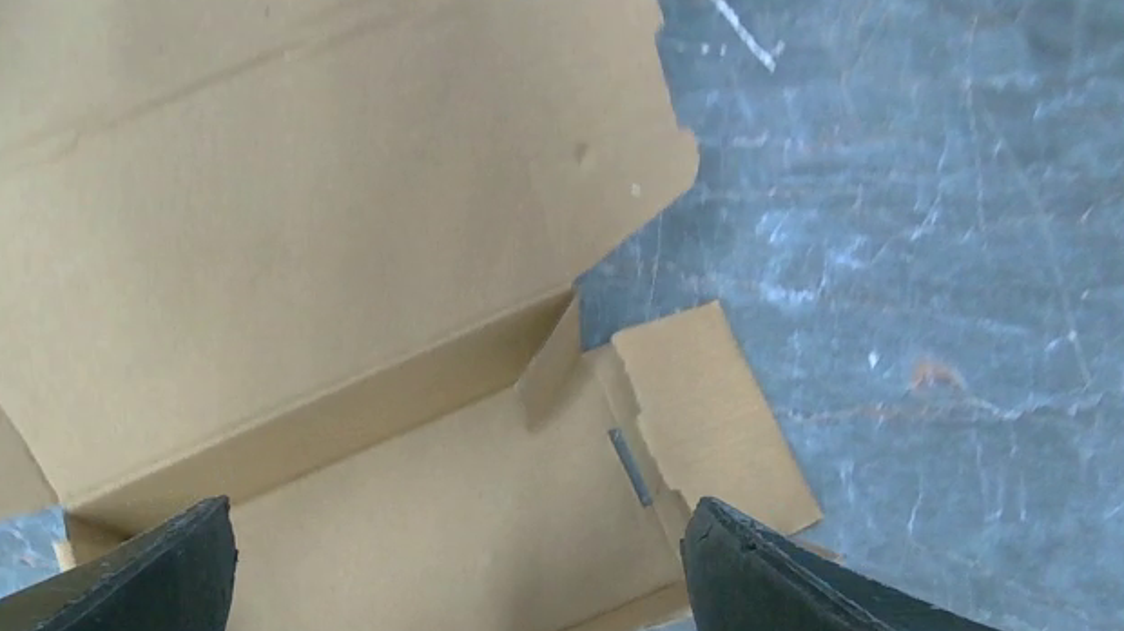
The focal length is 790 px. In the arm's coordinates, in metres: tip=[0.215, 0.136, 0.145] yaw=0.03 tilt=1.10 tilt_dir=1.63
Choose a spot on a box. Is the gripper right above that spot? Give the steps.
Box: at (242, 236)
Spot straight below the gripper: (482, 549)
Error right in the picture ≈ -0.060 m
Error up in the picture ≈ 0.077 m
Picture right, in the arm's axes = (cos(yaw), sin(yaw)) = (cos(0.03), sin(0.03)) = (1.000, 0.030)
Picture up, in the arm's axes = (-sin(yaw), cos(yaw)) = (-0.030, 1.000)
Move = error right × picture right + error up × picture up = -0.060 × (1.000, 0.030) + 0.077 × (-0.030, 1.000) = (-0.062, 0.075) m
Target = tip + move = (0.215, 0.136) + (-0.062, 0.075) = (0.153, 0.211) m
Length of the move = √((-0.062)² + 0.075²) = 0.097 m
Lined up (within 0.02 m)? 0.097 ≥ 0.02, so no
